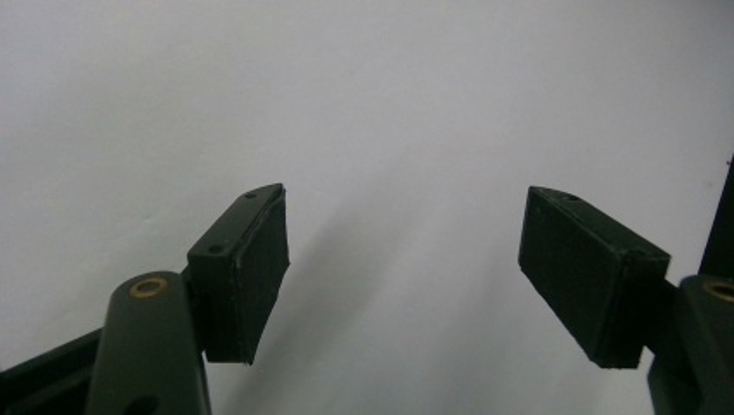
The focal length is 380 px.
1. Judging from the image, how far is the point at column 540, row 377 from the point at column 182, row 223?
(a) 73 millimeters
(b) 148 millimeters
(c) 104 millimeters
(b)
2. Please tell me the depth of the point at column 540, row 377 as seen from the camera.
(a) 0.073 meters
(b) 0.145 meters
(b)
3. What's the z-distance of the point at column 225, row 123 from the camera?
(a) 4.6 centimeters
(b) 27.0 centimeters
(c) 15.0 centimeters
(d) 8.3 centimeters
(c)
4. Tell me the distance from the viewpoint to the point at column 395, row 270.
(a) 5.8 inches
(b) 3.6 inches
(a)
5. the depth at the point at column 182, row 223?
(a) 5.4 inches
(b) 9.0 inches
(a)
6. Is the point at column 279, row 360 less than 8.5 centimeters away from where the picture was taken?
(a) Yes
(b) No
(b)
